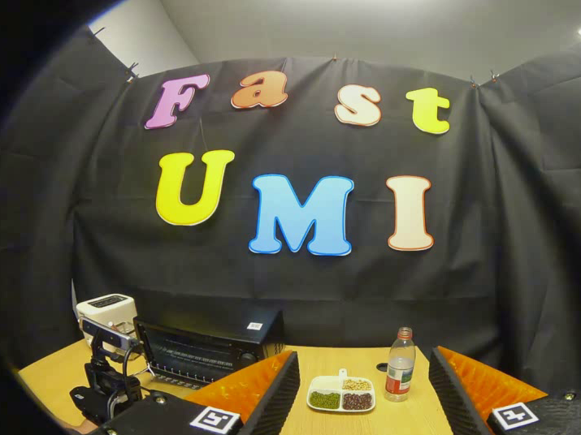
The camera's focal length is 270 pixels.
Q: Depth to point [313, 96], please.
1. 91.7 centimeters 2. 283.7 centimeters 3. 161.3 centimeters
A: 1.
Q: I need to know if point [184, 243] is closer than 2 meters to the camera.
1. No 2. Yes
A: 2.
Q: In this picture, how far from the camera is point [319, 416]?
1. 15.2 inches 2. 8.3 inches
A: 1.
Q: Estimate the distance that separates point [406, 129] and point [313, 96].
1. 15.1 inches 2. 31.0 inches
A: 1.
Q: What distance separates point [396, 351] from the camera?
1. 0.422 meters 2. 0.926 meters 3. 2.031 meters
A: 1.
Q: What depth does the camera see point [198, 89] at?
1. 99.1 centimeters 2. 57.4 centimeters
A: 1.
